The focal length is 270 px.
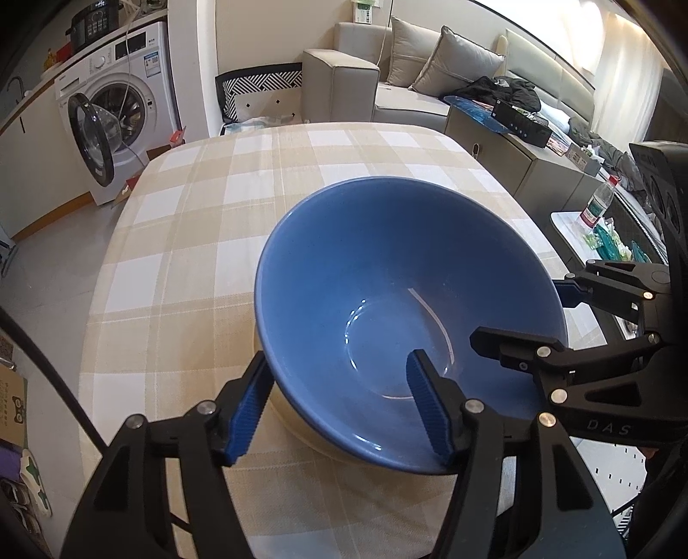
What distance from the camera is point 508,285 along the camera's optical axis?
0.160 m

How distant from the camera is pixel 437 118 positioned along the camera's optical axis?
3.150ft

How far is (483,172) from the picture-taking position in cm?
45.6

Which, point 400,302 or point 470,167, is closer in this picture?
point 400,302

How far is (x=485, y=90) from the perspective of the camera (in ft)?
3.107

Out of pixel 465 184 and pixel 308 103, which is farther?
pixel 308 103

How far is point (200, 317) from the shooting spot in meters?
0.230

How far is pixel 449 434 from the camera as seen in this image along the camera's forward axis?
0.067m

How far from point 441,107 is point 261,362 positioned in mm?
1397

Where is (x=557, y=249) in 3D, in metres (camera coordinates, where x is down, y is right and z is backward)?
(-0.104, 0.616, -0.563)

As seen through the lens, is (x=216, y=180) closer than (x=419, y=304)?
No

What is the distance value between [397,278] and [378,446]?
0.140 meters

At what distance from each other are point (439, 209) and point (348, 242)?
7.1cm

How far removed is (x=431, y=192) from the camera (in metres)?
0.172

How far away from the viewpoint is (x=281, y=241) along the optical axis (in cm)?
12.9

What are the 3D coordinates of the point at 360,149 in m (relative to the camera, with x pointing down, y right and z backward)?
(-0.252, 0.034, -0.441)

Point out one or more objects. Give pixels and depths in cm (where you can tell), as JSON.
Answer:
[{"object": "side cabinet", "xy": [516, 164], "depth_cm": 57.4}, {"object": "checked tablecloth", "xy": [206, 240], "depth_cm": 28.6}, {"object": "washing machine", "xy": [115, 125]}, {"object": "large blue bowl", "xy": [386, 275], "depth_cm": 20.0}, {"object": "sofa", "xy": [412, 82], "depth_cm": 113.8}]

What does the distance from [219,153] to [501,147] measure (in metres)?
0.754
